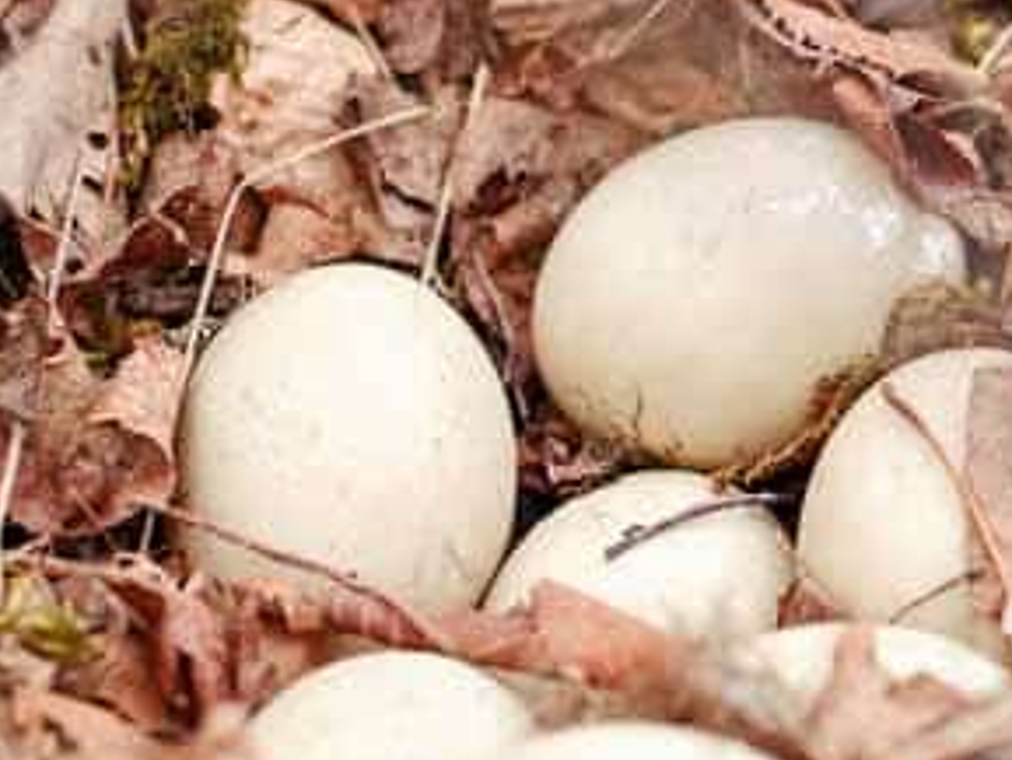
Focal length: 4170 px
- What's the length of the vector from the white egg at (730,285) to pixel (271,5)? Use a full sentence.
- The direct distance between the white egg at (730,285) and pixel (271,5) works out to 8.9 cm.
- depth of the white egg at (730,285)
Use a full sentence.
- The scene depth at the white egg at (730,285) is 56.4 cm.
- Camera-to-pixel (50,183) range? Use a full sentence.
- From the lens, pixel (50,183) is about 58.0 cm away.
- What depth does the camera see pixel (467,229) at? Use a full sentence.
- Seen from the camera, pixel (467,229) lies at a depth of 60.1 cm.
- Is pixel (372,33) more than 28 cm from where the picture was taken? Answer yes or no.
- yes
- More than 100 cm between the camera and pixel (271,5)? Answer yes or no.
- no
